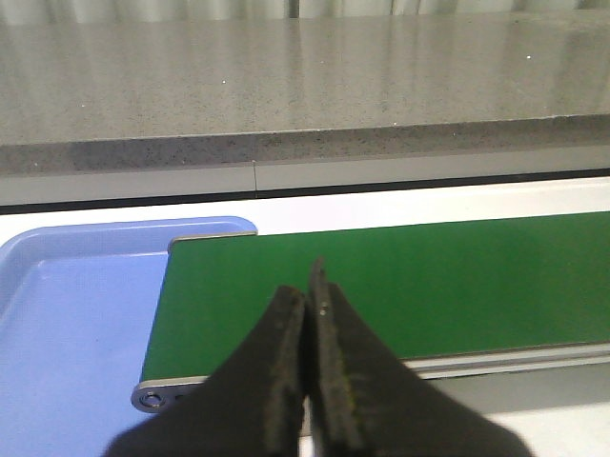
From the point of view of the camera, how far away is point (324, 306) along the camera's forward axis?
0.327 feet

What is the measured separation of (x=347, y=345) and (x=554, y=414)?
1.144 ft

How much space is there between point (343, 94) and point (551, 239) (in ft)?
1.17

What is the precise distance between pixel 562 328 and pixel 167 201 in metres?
0.46

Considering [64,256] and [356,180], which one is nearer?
[64,256]

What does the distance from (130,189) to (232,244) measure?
24.1 cm

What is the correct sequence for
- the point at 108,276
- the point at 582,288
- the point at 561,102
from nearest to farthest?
1. the point at 582,288
2. the point at 108,276
3. the point at 561,102

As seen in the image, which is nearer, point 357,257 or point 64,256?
point 357,257

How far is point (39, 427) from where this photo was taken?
1.128 feet

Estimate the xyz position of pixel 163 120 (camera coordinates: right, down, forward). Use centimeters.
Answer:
(-18.1, -11.0, 59.5)

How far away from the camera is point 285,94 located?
674mm

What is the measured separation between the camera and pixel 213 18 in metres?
1.10

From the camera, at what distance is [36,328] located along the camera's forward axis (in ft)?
1.40

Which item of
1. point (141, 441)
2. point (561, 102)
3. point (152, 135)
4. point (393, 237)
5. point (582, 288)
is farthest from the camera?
point (561, 102)

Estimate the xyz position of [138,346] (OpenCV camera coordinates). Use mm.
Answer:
(-145, 120, 407)

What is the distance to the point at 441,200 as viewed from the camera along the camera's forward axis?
1.969 ft

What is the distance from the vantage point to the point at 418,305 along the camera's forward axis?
1.168 ft

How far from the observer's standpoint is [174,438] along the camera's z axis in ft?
0.20

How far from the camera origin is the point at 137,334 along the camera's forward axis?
418 millimetres

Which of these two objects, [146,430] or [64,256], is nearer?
[146,430]

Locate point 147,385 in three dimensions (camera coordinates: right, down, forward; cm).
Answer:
(-10.1, 11.3, 30.0)

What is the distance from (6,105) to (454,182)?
24.25 inches

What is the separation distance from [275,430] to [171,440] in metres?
0.01
